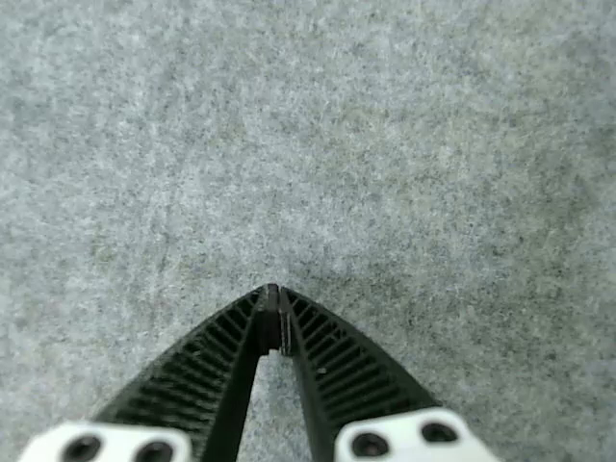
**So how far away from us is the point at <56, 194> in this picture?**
approx. 0.143m

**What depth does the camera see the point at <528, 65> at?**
approx. 0.125m

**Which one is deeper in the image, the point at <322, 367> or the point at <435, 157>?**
the point at <435, 157>

